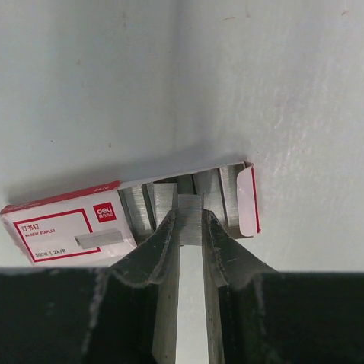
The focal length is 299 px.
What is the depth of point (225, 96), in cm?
14.0
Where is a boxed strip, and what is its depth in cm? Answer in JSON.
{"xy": [190, 202], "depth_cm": 14.9}
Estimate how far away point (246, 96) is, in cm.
14.0
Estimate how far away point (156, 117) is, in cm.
14.5
